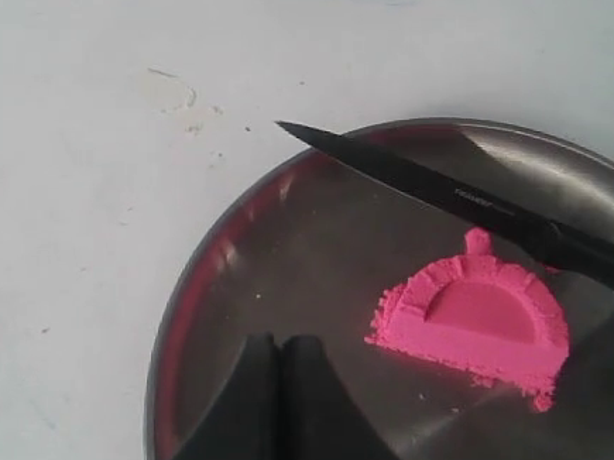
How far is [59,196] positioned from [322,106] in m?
0.14

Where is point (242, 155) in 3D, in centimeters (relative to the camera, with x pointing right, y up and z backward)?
(-3.3, 3.7, -34.8)

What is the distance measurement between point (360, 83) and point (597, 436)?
199mm

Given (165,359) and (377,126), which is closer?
(165,359)

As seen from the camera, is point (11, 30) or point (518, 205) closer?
point (518, 205)

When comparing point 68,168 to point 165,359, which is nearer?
point 165,359

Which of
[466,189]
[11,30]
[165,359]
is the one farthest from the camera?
[11,30]

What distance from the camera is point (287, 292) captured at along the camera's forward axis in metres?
0.31

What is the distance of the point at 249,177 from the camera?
0.34 meters

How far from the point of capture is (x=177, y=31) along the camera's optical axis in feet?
1.25

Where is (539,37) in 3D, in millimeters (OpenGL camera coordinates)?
(128, 106, -389)

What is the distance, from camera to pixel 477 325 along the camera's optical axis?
281 mm

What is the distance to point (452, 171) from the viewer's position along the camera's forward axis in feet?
1.09

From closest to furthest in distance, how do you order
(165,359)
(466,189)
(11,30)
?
(165,359) < (466,189) < (11,30)

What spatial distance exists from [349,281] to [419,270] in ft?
0.10

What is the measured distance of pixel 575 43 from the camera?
0.39 m

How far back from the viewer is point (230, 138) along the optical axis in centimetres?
35.2

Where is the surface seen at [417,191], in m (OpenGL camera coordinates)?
(0.052, 0.018, -0.329)

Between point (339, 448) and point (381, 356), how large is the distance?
0.22 metres

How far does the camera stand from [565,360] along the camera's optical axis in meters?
0.28

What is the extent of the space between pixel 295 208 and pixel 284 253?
2.2 cm

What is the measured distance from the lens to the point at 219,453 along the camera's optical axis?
0.265 feet

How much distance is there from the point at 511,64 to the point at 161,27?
0.19 metres
